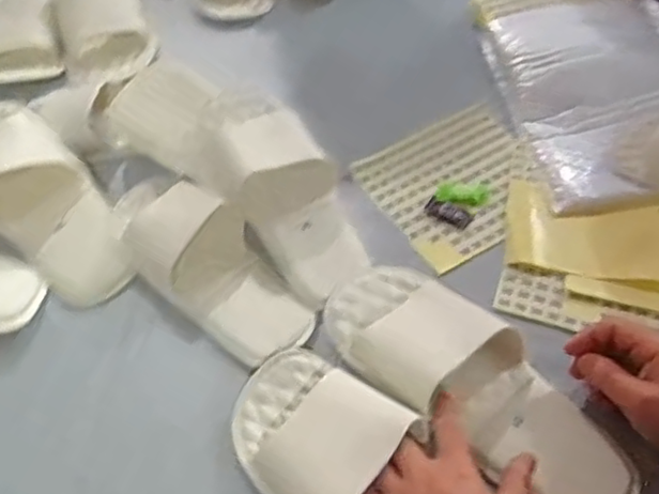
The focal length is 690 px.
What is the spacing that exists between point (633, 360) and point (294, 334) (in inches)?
10.54

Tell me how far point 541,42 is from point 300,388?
0.482 meters

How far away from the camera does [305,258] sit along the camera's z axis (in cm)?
63.0

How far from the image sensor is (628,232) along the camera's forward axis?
652 mm

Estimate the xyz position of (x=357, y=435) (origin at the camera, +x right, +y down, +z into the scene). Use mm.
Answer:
(21, 139, 512)

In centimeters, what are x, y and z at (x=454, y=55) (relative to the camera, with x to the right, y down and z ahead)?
(15.3, -23.7, 85.2)

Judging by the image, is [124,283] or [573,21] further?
[573,21]

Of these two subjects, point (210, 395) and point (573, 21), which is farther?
point (573, 21)

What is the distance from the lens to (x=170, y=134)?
0.676m

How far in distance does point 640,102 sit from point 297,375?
462 mm

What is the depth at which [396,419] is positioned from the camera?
0.508 m

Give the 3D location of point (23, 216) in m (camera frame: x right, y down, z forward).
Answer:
(-0.295, -0.029, 0.656)

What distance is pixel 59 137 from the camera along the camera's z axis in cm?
69.3

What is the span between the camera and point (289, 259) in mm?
626

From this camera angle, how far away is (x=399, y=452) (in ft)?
1.630

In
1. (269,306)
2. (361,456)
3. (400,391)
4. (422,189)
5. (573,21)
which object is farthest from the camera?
(573,21)

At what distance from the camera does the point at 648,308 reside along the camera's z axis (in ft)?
1.986

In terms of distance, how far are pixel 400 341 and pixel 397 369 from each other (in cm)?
2.4

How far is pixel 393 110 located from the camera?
3.000 ft

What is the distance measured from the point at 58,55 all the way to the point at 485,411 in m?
0.629

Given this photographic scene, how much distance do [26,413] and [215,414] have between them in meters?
0.148

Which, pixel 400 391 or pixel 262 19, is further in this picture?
pixel 262 19

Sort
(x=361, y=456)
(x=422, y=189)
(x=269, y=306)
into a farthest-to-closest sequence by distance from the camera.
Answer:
(x=422, y=189) > (x=269, y=306) > (x=361, y=456)
